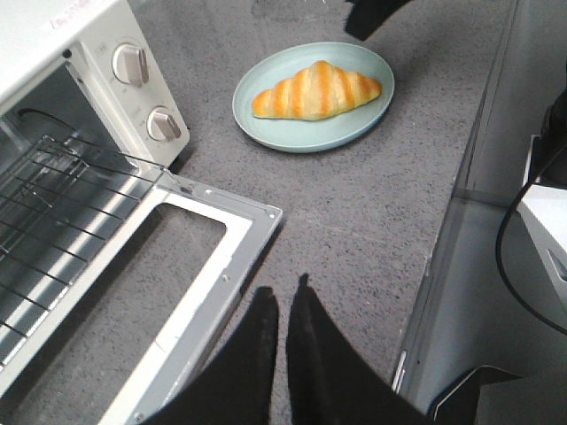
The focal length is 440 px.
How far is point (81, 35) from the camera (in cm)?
35.4
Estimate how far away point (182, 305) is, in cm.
37.3
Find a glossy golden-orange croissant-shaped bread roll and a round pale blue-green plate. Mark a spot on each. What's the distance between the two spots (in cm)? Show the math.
Glossy golden-orange croissant-shaped bread roll: at (318, 91), depth ≈ 50.6 cm
Round pale blue-green plate: at (267, 124), depth ≈ 54.2 cm
Offset in the image plane ≈ 6.9 cm
Depth offset = 54.2 - 50.6 = 3.6 cm
Straight-line distance = √(offset in the image plane² + depth offset²) = √(6.9² + 3.6²) = 7.8 cm
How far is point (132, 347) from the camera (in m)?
0.39
